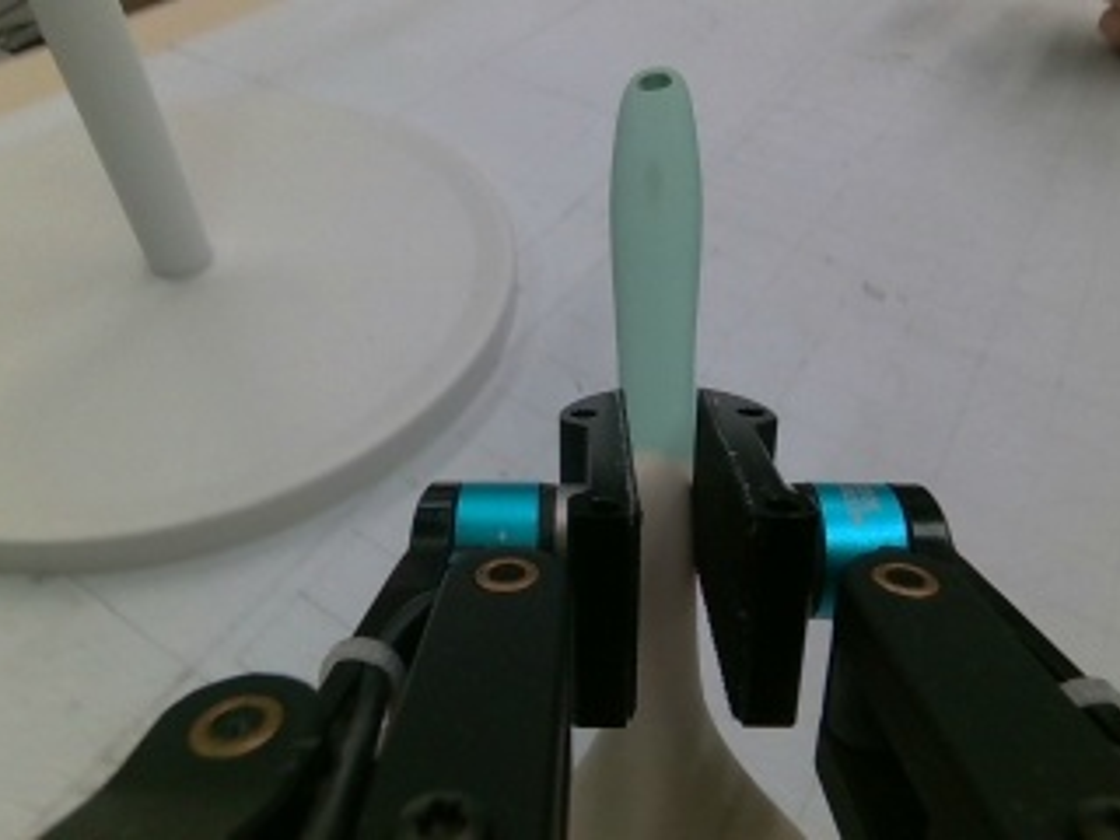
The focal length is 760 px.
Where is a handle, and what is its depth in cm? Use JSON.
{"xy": [652, 246], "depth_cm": 11.8}
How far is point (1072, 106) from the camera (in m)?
0.36
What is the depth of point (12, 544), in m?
0.17
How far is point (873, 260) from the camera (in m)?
0.28
